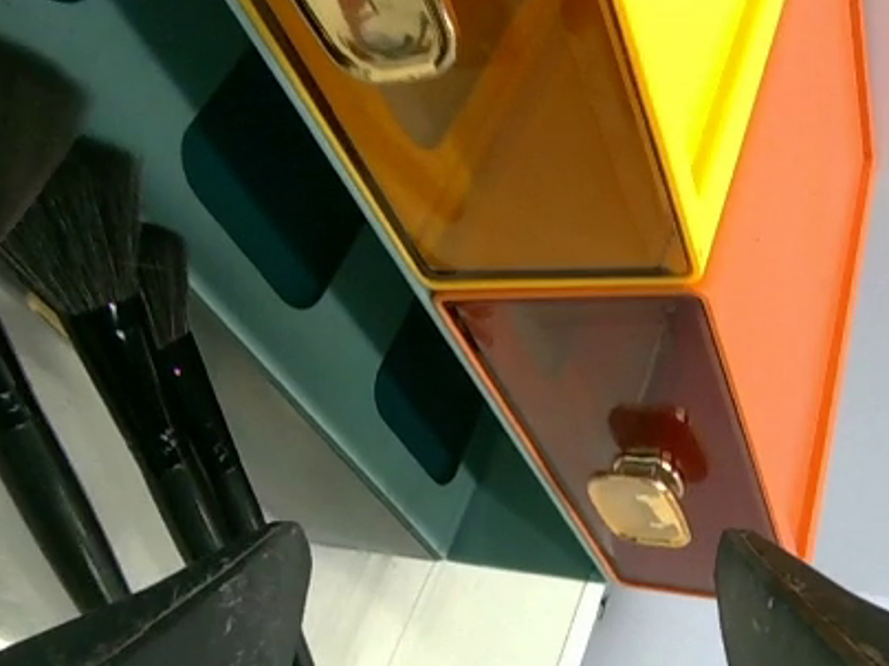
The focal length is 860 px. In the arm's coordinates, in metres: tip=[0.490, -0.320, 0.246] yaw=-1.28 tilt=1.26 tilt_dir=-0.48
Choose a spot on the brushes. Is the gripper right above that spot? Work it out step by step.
Brushes: at (128, 379)
Going straight down, the gripper lands at: (82, 492)
Offset right in the picture ≈ 0.020 m
Offset up in the picture ≈ 0.025 m
Picture right, in the arm's axes = (cos(yaw), sin(yaw)) = (cos(-1.28), sin(-1.28)) = (0.287, -0.958)
Picture up, in the arm's axes = (-sin(yaw), cos(yaw)) = (0.958, 0.287)
Move = offset right · picture right + offset up · picture up = 0.020 · (0.287, -0.958) + 0.025 · (0.958, 0.287) = (0.030, -0.012) m
Target = tip + move = (0.490, -0.320) + (0.030, -0.012) = (0.520, -0.332) m
Length of the move = √(0.030² + (-0.012)²) = 0.032 m
Lined up (within 0.02 m)? 0.032 ≥ 0.02, so no
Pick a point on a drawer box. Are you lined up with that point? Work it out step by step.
Drawer box: at (773, 214)
Going straight down, the gripper lands at: (82, 492)
Offset right in the picture ≈ 0.122 m
Offset up in the picture ≈ 0.071 m
Picture right, in the arm's axes = (cos(yaw), sin(yaw)) = (cos(-1.28), sin(-1.28)) = (0.287, -0.958)
Picture up, in the arm's axes = (-sin(yaw), cos(yaw)) = (0.958, 0.287)
Move = offset right · picture right + offset up · picture up = 0.122 · (0.287, -0.958) + 0.071 · (0.958, 0.287) = (0.103, -0.096) m
Target = tip + move = (0.490, -0.320) + (0.103, -0.096) = (0.593, -0.416) m
Length of the move = √(0.103² + (-0.096)²) = 0.141 m
Lined up (within 0.02 m)? 0.141 ≥ 0.02, so no
